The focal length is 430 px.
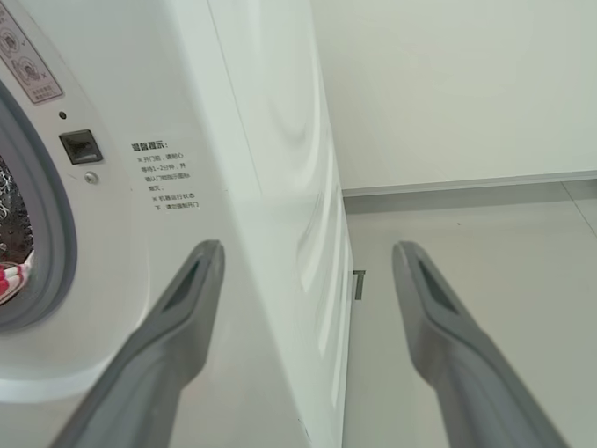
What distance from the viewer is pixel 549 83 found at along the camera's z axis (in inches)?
29.23

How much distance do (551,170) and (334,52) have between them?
46.2 centimetres

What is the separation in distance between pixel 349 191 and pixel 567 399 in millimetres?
531

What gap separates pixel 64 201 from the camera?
0.931 ft

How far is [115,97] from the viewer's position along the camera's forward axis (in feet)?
0.72

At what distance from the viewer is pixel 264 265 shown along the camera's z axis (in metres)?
0.29

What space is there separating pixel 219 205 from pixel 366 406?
43.3 centimetres

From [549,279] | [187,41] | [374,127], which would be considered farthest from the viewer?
[374,127]

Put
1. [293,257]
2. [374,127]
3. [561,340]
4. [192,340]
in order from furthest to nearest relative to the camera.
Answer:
1. [374,127]
2. [561,340]
3. [293,257]
4. [192,340]

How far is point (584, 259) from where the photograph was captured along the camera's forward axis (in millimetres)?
728

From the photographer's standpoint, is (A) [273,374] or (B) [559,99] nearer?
(A) [273,374]

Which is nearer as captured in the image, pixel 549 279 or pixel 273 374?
pixel 273 374

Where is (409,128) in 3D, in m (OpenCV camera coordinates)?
(0.200, -0.180, 0.817)

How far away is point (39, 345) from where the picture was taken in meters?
0.37

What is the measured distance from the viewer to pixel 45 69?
0.24 metres

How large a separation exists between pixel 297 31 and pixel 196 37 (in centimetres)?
29.0

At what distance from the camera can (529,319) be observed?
0.64 meters

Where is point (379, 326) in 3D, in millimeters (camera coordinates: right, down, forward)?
(125, 163, 687)

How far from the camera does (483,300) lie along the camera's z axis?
0.70m

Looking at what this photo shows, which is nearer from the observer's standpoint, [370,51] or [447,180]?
[370,51]

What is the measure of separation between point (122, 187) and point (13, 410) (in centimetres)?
30.2

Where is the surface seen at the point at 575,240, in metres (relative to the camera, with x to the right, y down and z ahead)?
(0.488, 0.028, 0.771)

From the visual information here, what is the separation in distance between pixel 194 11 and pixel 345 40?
580 mm
